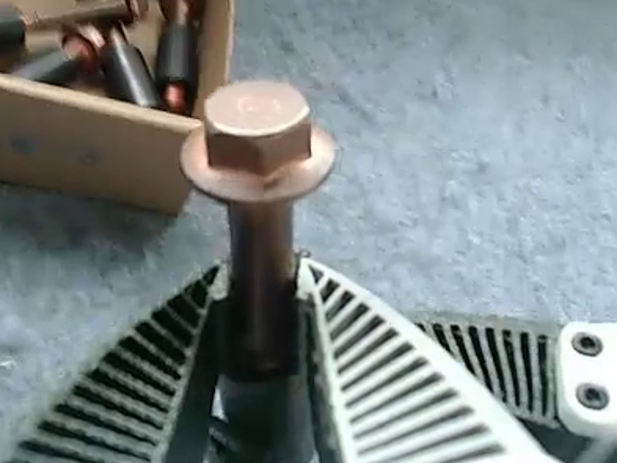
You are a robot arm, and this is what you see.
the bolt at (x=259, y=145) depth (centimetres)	9.5
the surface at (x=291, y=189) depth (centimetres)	9.8
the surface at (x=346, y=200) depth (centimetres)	31.1
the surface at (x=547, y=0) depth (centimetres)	49.5
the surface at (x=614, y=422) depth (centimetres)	12.4
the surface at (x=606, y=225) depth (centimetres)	37.4
